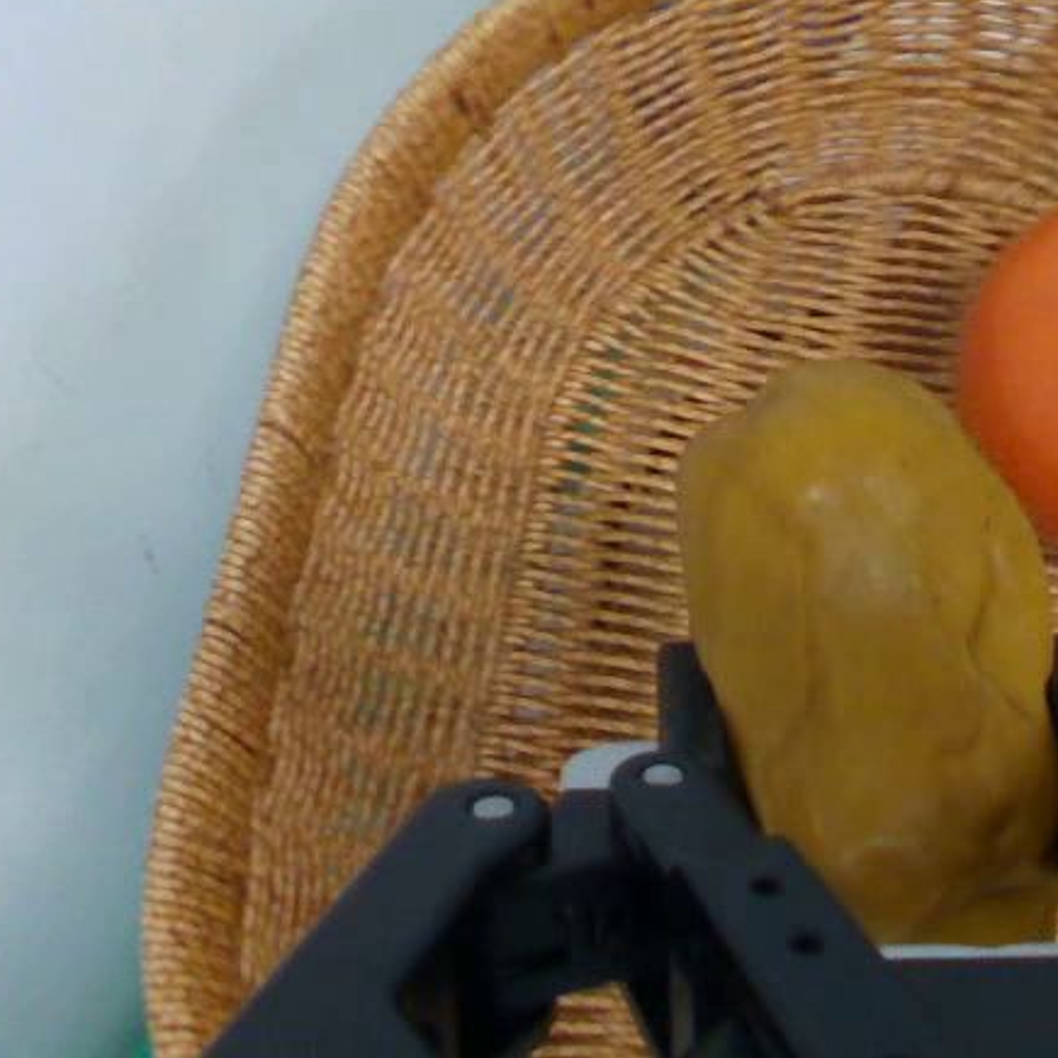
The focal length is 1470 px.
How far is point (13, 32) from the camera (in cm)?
44.6
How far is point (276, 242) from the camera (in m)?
0.43
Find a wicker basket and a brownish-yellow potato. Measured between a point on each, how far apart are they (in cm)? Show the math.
Wicker basket: at (665, 188), depth ~ 39.1 cm
Brownish-yellow potato: at (864, 577), depth ~ 16.6 cm
Difference across the image ~ 10.1 cm
Depth difference = 39.1 - 16.6 = 22.5 cm
Straight-line distance = sqrt(difference across the image**2 + depth difference**2) = sqrt(10.1**2 + 22.5**2) = 24.7 cm
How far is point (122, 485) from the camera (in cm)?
45.3
